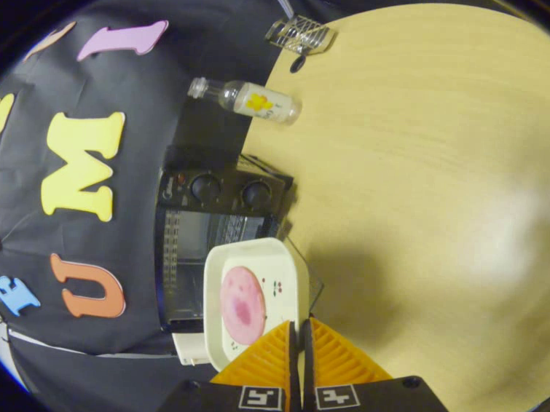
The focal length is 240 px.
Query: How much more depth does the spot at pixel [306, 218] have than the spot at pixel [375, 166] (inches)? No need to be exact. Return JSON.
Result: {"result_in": 4}
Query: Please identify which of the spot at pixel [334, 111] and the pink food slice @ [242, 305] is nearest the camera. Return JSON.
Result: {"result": "pink food slice @ [242, 305]"}
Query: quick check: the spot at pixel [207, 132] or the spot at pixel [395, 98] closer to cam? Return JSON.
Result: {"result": "spot at pixel [395, 98]"}
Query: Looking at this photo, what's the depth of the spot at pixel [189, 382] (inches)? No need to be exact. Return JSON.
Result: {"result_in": 2}
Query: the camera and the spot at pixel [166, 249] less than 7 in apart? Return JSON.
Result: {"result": false}
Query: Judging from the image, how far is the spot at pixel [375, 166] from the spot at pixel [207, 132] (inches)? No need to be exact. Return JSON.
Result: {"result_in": 21}
